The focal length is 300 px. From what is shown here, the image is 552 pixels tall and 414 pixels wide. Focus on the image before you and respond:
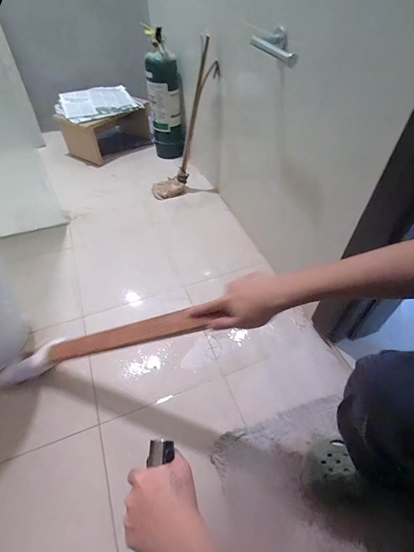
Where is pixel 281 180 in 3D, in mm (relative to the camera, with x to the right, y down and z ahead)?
(197, -252, 791)

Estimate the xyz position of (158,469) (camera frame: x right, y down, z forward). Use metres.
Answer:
(-0.061, 0.245, 0.377)

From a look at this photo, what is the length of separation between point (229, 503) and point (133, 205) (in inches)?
38.72

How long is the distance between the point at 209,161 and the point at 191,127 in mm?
151

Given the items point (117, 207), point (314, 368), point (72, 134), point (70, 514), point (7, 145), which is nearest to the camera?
point (70, 514)

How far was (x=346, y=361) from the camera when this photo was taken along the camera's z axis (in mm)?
756

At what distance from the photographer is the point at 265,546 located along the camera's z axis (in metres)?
0.506

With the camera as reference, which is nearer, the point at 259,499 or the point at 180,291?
the point at 259,499

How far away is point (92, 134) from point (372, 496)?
5.030 feet

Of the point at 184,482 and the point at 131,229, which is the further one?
the point at 131,229

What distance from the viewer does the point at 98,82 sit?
5.253 ft

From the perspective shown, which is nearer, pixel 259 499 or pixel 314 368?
pixel 259 499

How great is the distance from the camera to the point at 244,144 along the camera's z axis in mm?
1194

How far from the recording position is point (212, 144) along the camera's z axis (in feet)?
3.887

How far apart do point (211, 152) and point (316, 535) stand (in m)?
1.192

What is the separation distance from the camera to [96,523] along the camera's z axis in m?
0.564

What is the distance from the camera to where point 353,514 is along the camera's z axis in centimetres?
54.7

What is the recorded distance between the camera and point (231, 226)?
1.098 meters

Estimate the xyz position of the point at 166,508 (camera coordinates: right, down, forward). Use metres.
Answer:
(-0.047, 0.269, 0.345)

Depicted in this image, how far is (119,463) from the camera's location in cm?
61.4

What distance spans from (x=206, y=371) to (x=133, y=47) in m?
1.509

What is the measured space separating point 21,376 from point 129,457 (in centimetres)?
31.6

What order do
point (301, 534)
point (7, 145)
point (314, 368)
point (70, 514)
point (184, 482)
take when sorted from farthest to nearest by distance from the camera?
point (7, 145)
point (314, 368)
point (70, 514)
point (301, 534)
point (184, 482)
